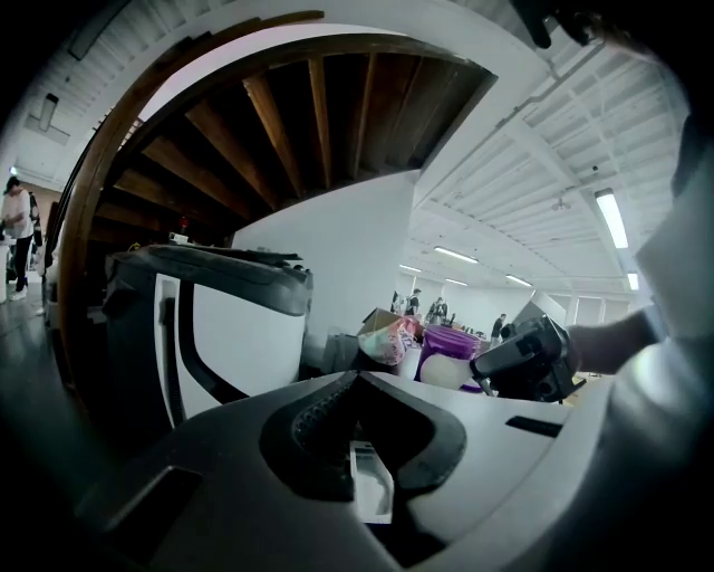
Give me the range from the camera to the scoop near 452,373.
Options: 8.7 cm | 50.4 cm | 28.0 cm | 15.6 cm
15.6 cm
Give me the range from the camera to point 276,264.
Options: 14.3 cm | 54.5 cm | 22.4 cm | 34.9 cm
54.5 cm
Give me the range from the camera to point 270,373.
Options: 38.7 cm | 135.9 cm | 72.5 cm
38.7 cm
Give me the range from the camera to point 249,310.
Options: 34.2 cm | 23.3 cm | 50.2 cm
34.2 cm
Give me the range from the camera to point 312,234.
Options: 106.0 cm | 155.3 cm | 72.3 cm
155.3 cm
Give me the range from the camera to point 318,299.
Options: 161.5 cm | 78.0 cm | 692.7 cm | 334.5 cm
161.5 cm
